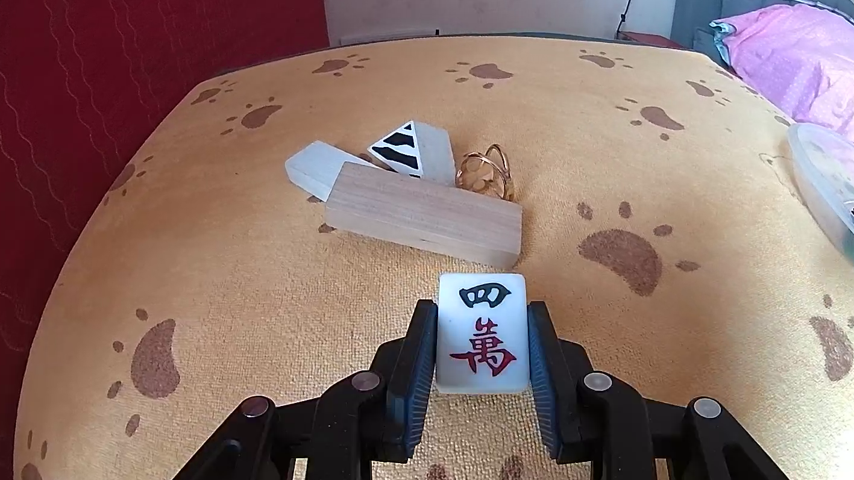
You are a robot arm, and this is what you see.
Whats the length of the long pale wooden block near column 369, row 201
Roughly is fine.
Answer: About 89 millimetres.
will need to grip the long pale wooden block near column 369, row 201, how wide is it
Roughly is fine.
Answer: About 31 millimetres.
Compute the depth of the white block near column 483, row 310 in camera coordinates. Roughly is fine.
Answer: About 115 millimetres.
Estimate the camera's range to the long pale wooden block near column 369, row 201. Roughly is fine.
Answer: About 160 millimetres.
